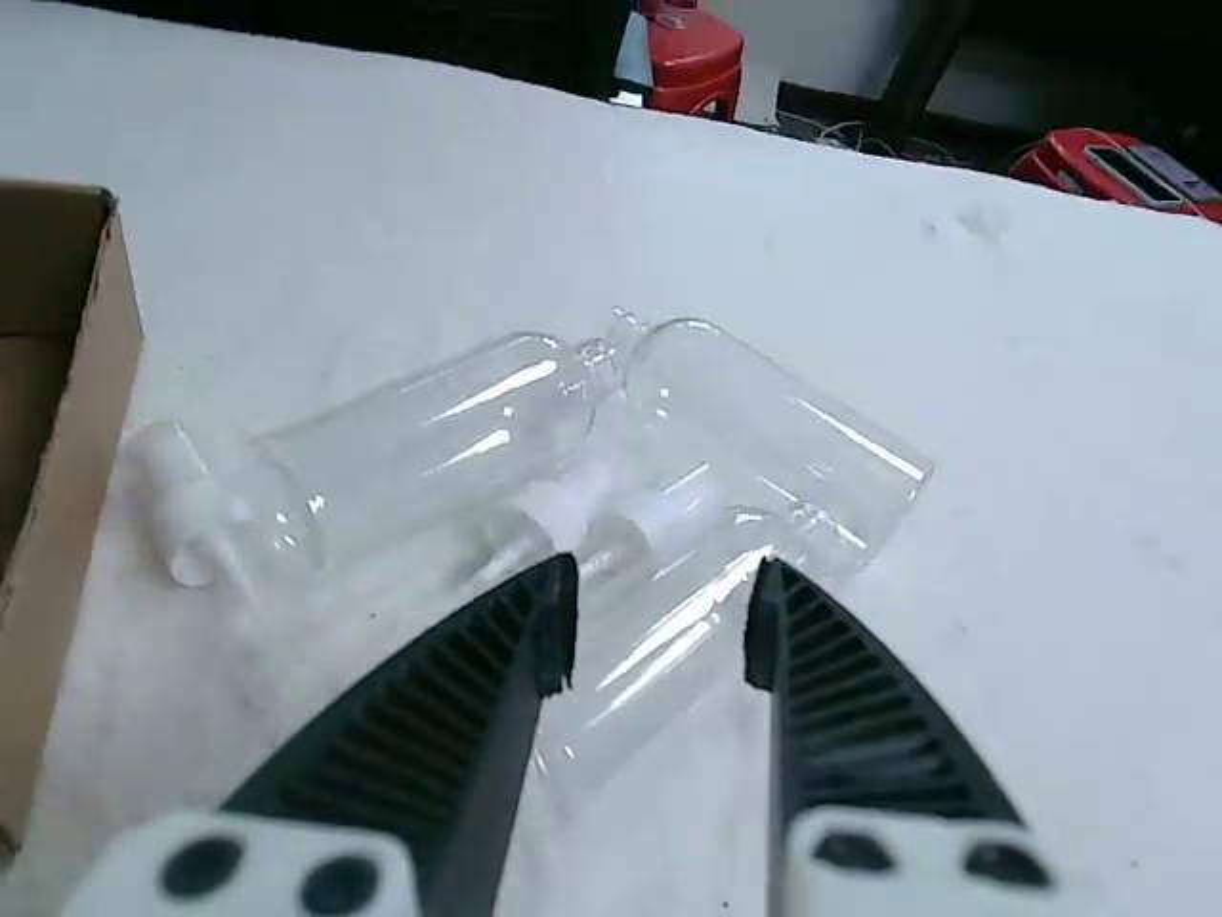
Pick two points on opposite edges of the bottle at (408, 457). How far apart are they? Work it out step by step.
Actual span ≈ 13.5 cm
Edges: (151, 521), (592, 412)
Span in pixels = sqrt((592 - 151)^2 + (521 - 412)^2) = 454 px
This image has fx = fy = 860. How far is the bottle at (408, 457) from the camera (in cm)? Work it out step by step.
Distance from the camera = focal length * actual span / span in pixels = 860 * 13.5 / 454 = 25.6 cm
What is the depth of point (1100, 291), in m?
0.434
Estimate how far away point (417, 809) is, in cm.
8.6
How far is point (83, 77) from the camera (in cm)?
35.5
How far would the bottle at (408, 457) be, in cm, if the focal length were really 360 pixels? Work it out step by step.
Distance from the camera = focal length * actual span / span in pixels = 360 * 13.5 / 454 = 10.7 cm
